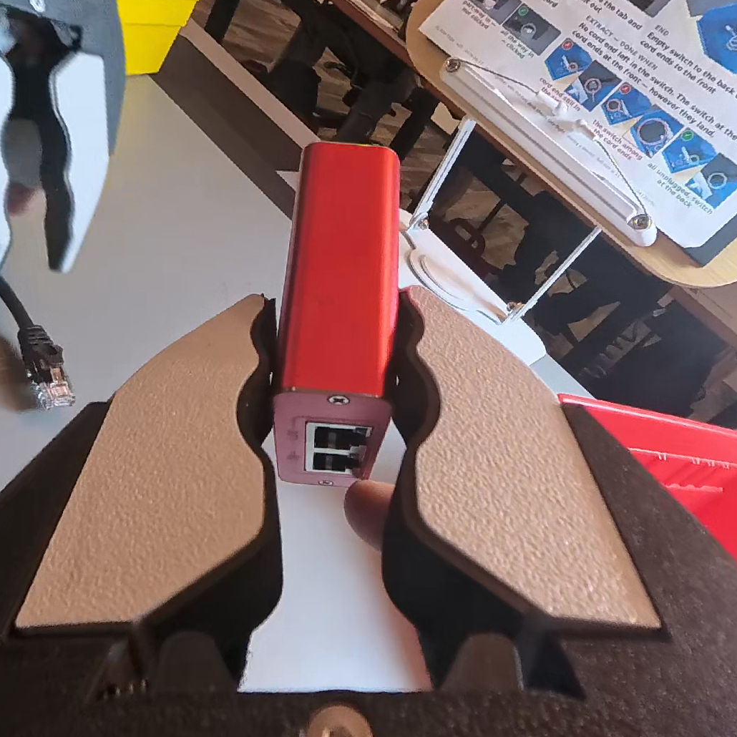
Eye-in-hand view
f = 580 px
**What depth does the camera see pixel column 129, row 240 at?**
34 cm

**What depth does the camera see pixel column 280, row 590 at?**
8 cm

**How far off is pixel column 197, row 525 from whoever took this picture?**
7 cm

**I'm trying to tell which is farther from the camera, pixel column 290, row 159 or pixel column 6, row 96.**
pixel column 290, row 159

